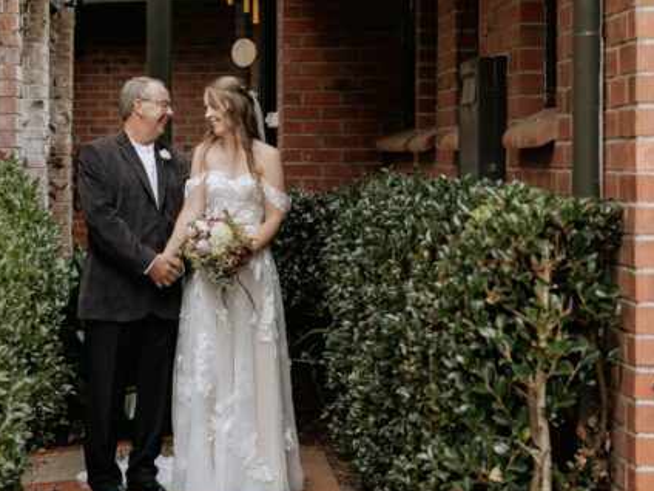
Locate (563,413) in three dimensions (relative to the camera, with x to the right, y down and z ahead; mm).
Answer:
(673, 478, 4179)

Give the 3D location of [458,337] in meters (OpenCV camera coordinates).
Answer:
(0.38, 0.27, 4.22)

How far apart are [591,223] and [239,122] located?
292cm

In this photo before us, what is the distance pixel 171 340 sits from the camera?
6742 millimetres

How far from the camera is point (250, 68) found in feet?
44.0

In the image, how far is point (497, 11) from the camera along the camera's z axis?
6115mm

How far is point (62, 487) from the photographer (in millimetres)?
6792

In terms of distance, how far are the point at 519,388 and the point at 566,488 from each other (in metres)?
0.30

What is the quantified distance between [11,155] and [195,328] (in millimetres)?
2534

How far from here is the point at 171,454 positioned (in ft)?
24.4

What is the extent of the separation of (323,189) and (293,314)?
1.07 metres

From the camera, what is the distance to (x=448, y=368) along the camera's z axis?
4.28 m

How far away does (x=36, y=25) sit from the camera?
9.89m

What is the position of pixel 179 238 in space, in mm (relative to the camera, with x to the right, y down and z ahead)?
(-676, -31, 6523)

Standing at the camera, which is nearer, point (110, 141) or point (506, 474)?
point (506, 474)

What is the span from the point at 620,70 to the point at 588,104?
0.18 m

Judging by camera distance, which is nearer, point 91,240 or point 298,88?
point 91,240

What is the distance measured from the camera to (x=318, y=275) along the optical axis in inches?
342

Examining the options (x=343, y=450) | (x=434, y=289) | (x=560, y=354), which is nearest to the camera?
(x=560, y=354)

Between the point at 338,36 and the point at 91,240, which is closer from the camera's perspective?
the point at 91,240

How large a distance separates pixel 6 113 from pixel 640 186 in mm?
5576

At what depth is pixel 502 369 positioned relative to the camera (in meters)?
4.03

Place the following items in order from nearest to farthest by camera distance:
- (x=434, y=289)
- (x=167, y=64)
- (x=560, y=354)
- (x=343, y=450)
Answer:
(x=560, y=354), (x=434, y=289), (x=343, y=450), (x=167, y=64)
